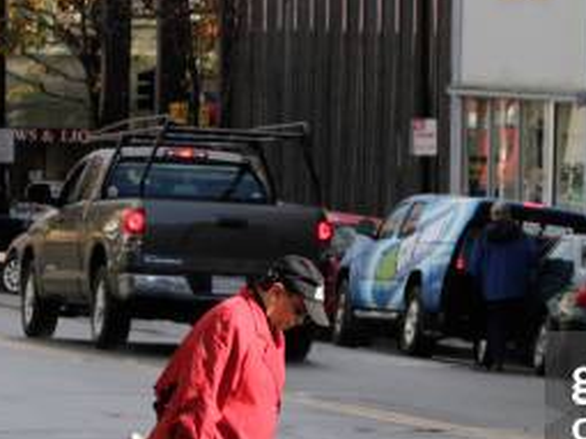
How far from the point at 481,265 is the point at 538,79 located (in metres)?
19.3

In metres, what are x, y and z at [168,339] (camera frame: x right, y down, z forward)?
(-1.33, 1.28, 35.47)

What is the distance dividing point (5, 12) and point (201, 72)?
6.49 metres

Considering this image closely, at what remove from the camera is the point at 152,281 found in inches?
1252

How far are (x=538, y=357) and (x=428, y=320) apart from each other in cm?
330

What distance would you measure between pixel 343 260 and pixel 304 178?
2211 cm

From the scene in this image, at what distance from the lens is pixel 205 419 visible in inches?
444

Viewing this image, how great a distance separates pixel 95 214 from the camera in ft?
108

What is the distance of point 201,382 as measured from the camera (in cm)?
1134

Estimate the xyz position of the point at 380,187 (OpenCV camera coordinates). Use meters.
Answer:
(1.55, -0.57, 58.61)

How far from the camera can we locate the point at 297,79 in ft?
205

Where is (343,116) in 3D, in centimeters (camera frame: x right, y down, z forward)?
(92, -188, 6027)

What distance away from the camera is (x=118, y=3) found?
61386 mm

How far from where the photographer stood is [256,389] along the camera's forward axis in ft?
37.7

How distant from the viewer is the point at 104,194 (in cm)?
3319

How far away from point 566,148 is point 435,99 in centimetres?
565

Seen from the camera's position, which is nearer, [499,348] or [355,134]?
[499,348]

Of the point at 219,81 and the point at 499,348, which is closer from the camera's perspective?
the point at 499,348

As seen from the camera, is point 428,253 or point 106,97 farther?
point 106,97

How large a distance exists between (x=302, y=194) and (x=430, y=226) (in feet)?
80.2

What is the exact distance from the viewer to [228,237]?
31858mm
